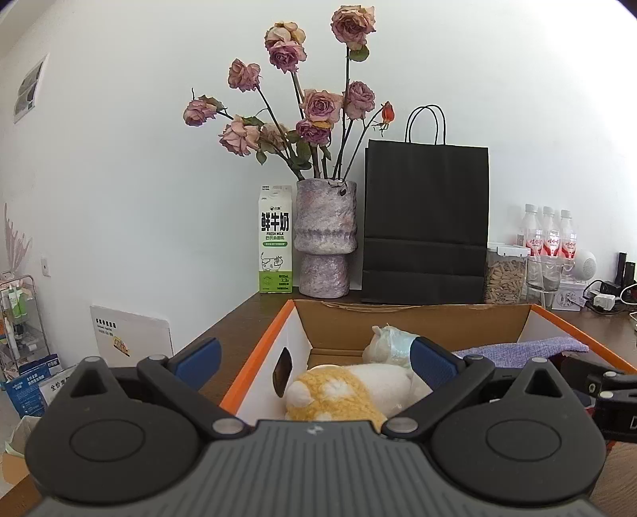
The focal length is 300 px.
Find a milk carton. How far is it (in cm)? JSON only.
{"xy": [275, 238], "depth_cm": 64.0}
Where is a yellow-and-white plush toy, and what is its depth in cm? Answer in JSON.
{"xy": [346, 390], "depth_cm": 20.3}
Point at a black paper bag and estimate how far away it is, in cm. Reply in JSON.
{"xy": [426, 222], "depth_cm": 56.5}
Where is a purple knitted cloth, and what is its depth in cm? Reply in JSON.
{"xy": [525, 346], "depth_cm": 23.0}
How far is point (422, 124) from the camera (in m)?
0.610
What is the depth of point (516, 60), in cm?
53.0
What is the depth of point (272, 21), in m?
0.630
